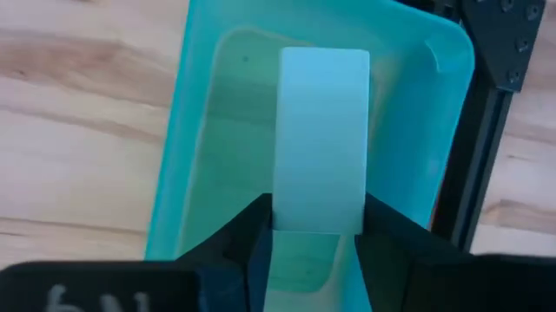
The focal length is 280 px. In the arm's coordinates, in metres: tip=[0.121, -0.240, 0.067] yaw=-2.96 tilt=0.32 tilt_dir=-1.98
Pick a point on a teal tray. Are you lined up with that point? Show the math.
Teal tray: at (195, 147)
Going straight down, the gripper lands at: (308, 205)
Gap right in the image ~ -0.051 m
Gap up in the image ~ 0.018 m
Image right, in the arm's axes = (cos(yaw), sin(yaw)) = (cos(-2.96), sin(-2.96)) = (-0.984, -0.181)
Image up, in the arm's axes = (-sin(yaw), cos(yaw)) = (0.181, -0.984)
Move = gap right * image right + gap up * image up = -0.051 * (-0.984, -0.181) + 0.018 * (0.181, -0.984) = (0.053, -0.008) m
Goal = tip + move = (0.121, -0.240) + (0.053, -0.008) = (0.174, -0.248) m
Distance to move = sqrt(0.053**2 + (-0.008)**2) = 0.054 m
Lined up (within 0.02 m)? 0.054 >= 0.02, so no
